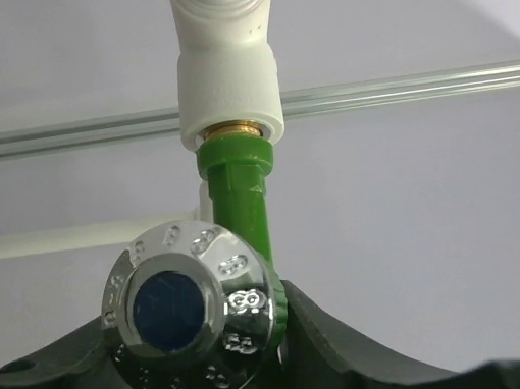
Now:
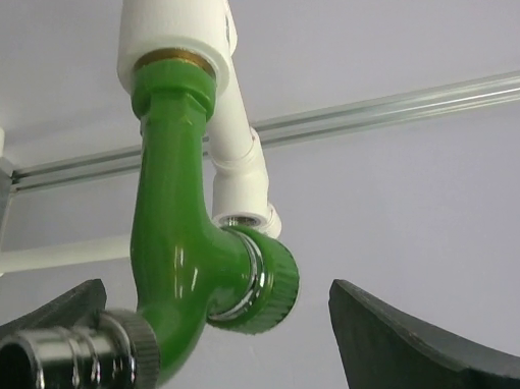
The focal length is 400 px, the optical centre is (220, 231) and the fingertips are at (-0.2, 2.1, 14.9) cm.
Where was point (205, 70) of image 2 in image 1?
[263, 135]
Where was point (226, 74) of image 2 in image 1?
[278, 136]
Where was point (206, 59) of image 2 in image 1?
[268, 127]
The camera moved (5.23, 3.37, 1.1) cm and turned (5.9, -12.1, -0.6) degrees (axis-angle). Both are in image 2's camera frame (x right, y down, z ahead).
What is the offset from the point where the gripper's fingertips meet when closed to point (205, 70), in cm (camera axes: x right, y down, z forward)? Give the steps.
Match in image 1: (263, 135)
Lens distortion: small
With the camera's turn undone = (263, 135) rotated by (-5.9, 12.1, 0.6) degrees = (351, 175)
Shift in x = 351 - 205 = 146 px
Pixels from centre = 351 - 220 = 131 px
Depth = (focal length * move right - pixels from centre * move ahead) / shift = (400 * 5.23 - 131 * 1.1) / 146 = (2092 - 144.1) / 146 = 1947.9 / 146 = 13.3 cm
Right of the camera = (x - centre x) * depth / focal length = (205 - 220) * 13.3 / 400 = -0.5 cm
Down from the camera = (y - centre y) * depth / focal length = (70 - 231) * 13.3 / 400 = -5.4 cm
From the fingertips = (right, down, depth) - fingertips = (-0.5, -5.4, 13.3) - (-0.2, 2.1, 14.9) = (-0.3, -7.5, -1.6) cm
Between the fingers? no
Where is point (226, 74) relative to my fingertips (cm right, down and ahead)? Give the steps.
Match in image 1: (278, 136)
Lens distortion: small
With the camera's turn undone = (278, 136) rotated by (-5.9, 12.1, 0.6) degrees = (367, 176)
Shift in x = 367 - 226 = 141 px
Pixels from centre = 367 - 220 = 147 px
Depth = (focal length * move right - pixels from centre * move ahead) / shift = (400 * 5.23 - 147 * 1.1) / 141 = (2092 - 161.7) / 141 = 1930.3 / 141 = 13.7 cm
Right of the camera = (x - centre x) * depth / focal length = (226 - 220) * 13.7 / 400 = 0.2 cm
Down from the camera = (y - centre y) * depth / focal length = (74 - 231) * 13.7 / 400 = -5.4 cm
From the fingertips = (right, down, depth) - fingertips = (0.2, -5.4, 13.7) - (-0.2, 2.1, 14.9) = (0.4, -7.5, -1.2) cm
Between the fingers? no
